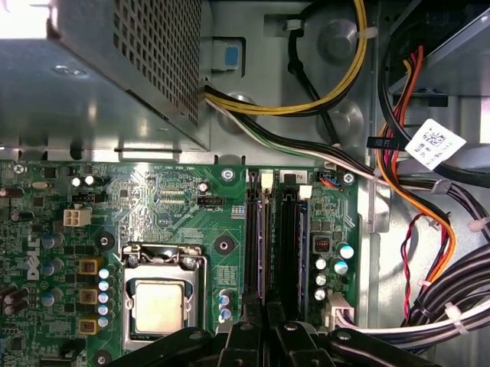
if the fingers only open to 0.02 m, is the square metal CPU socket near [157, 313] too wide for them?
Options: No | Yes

Yes

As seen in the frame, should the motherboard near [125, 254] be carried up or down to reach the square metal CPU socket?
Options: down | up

down

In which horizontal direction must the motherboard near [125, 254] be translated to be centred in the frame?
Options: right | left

right

